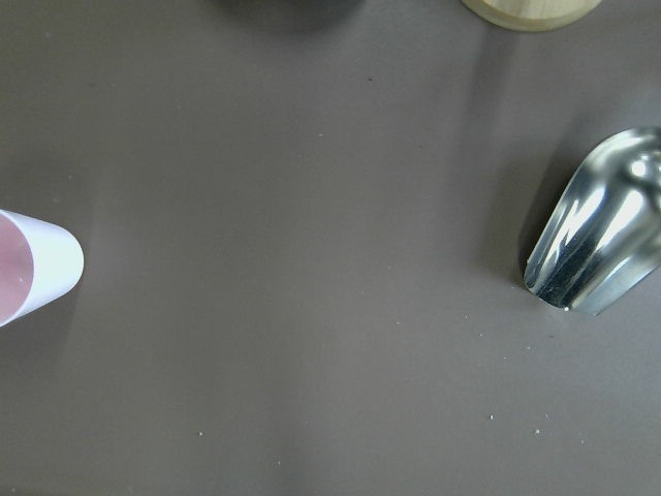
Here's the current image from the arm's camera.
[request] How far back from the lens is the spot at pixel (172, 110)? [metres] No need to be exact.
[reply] Approximately 0.36 metres.
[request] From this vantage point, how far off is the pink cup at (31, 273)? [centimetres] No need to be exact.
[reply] Estimated at 29 centimetres.
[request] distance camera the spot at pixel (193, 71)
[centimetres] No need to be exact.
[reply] 36 centimetres or so.
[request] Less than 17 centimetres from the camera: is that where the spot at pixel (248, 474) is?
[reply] No
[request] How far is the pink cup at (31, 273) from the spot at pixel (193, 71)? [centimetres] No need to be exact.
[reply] roughly 18 centimetres
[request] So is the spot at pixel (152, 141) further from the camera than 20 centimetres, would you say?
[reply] Yes
